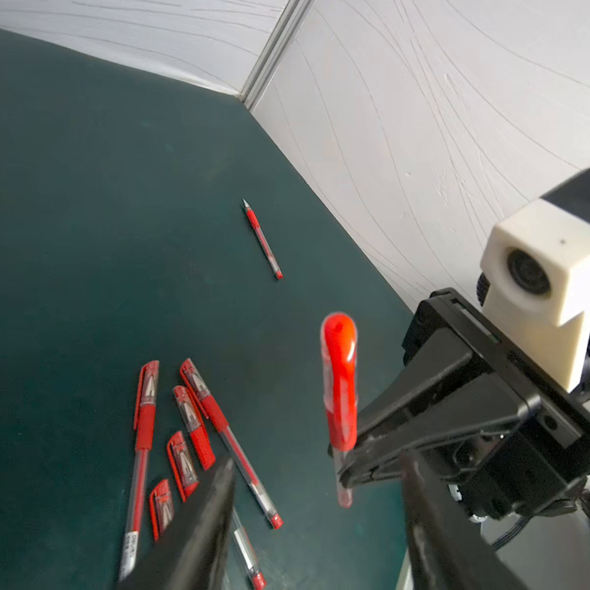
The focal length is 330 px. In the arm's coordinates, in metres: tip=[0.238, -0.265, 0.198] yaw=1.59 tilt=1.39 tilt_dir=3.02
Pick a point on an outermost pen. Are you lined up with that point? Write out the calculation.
Outermost pen: at (251, 216)
Going straight down, the gripper lands at: (125, 586)
Gap right in the picture ≈ 0.006 m
Gap up in the picture ≈ 0.387 m
Picture right, in the arm's axes = (cos(yaw), sin(yaw)) = (cos(1.59), sin(1.59)) = (-0.019, 1.000)
Picture up, in the arm's axes = (-sin(yaw), cos(yaw)) = (-1.000, -0.019)
Move = gap right × picture right + gap up × picture up = 0.006 × (-0.019, 1.000) + 0.387 × (-1.000, -0.019) = (-0.387, -0.001) m
New position = tip + move = (0.238, -0.265) + (-0.387, -0.001) = (-0.149, -0.266) m
Length of the move = √((-0.387)² + (-0.001)²) = 0.387 m
Lined up (within 0.02 m)? 0.387 ≥ 0.02, so no
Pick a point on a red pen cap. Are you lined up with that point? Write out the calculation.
Red pen cap: at (339, 335)
Going straight down, the gripper lands at: (125, 586)
Gap right in the picture ≈ -0.015 m, after correcting for the viewing angle (in raw pixels, the point is right of the landing spot)
Gap up in the picture ≈ 0.020 m
Picture right, in the arm's axes = (cos(yaw), sin(yaw)) = (cos(1.59), sin(1.59)) = (-0.019, 1.000)
Picture up, in the arm's axes = (-sin(yaw), cos(yaw)) = (-1.000, -0.019)
Move = gap right × picture right + gap up × picture up = -0.015 × (-0.019, 1.000) + 0.020 × (-1.000, -0.019) = (-0.020, -0.015) m
New position = tip + move = (0.238, -0.265) + (-0.020, -0.015) = (0.218, -0.280) m
Length of the move = √((-0.020)² + (-0.015)²) = 0.025 m
Lined up (within 0.02 m)? 0.025 ≥ 0.02, so no
